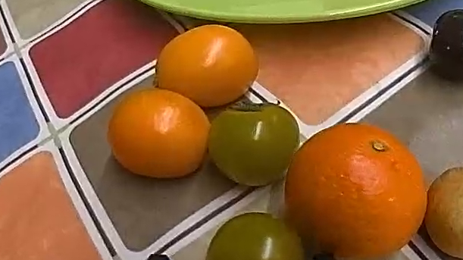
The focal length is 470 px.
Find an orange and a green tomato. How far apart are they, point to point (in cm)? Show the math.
Orange: at (352, 192), depth ~ 11.2 cm
Green tomato: at (251, 140), depth ~ 14.1 cm
Gap across the image ~ 2.7 cm
Depth gap = 14.1 - 11.2 = 2.9 cm
Total distance = sqrt(gap across the image**2 + depth gap**2) = sqrt(2.7**2 + 2.9**2) = 4.0 cm
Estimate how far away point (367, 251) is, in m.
0.113
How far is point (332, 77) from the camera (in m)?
0.179
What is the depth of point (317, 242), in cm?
11.8
